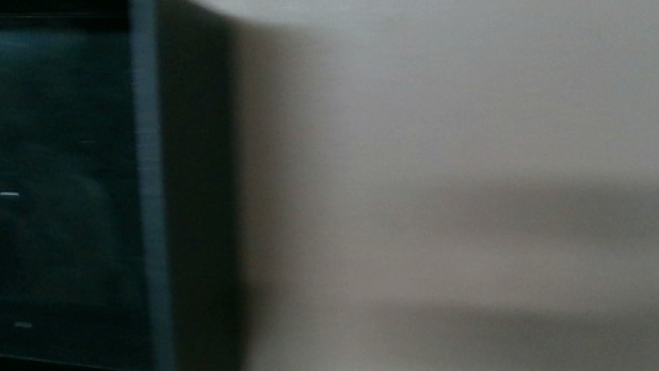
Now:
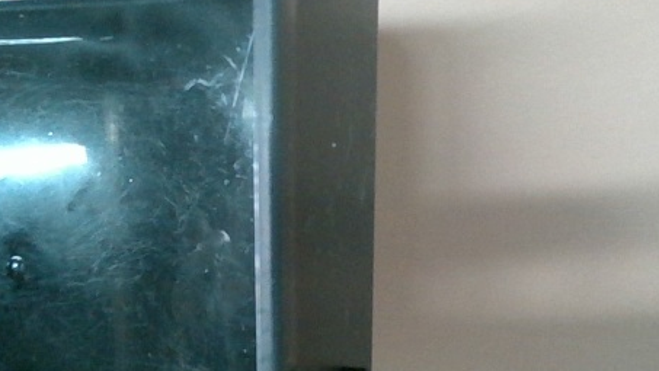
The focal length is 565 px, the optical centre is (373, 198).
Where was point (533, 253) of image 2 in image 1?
[552, 161]
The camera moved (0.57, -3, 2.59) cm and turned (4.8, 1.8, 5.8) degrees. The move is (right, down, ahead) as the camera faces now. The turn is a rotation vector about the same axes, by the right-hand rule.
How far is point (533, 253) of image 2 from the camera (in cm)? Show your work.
Match in image 1: (552, 161)
Lens distortion: small
Without the rotation = (552, 161) rotated by (-4.8, -1.8, -5.8) degrees = (530, 192)
Shift in y = 192 - 253 = -61 px
Pixels from centre = 192 - 198 = -6 px
Depth = (focal length · move down - pixels from centre · move ahead) / shift = (565 · (-3) - (-6) · 2.59) / (-61) = (-1695 - (-15.54)) / (-61) = -1679.46 / (-61) = 27.5 cm
